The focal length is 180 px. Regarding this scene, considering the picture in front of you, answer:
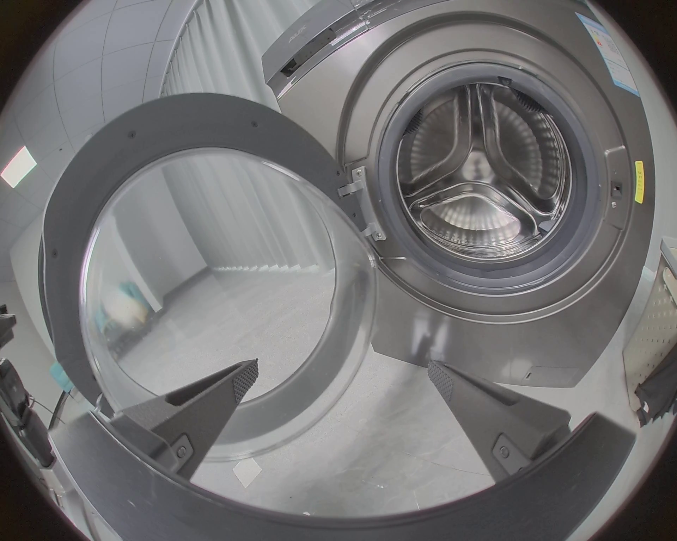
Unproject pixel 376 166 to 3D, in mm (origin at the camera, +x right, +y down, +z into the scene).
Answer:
(56, -159, 252)

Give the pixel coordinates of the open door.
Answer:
(205, 281)

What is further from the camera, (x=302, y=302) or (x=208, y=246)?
(x=208, y=246)

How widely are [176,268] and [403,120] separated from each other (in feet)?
12.241

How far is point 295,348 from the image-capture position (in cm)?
73.1

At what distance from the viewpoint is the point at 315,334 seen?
0.764 m

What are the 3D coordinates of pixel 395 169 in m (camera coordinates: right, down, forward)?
(0.088, -0.158, 0.256)

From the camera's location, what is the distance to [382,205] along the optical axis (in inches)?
11.15

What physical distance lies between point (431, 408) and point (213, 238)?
2692 mm

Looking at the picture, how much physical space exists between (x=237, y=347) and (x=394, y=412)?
2.712ft

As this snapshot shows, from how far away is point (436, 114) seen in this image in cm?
34.2

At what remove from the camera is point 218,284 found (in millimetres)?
2011

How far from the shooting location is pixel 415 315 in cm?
36.7

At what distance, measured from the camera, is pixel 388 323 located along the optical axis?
1.421 ft

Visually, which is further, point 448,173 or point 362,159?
point 448,173

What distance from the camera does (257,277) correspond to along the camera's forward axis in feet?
5.633

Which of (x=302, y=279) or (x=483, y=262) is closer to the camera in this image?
(x=483, y=262)

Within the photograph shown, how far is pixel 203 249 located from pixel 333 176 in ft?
10.740
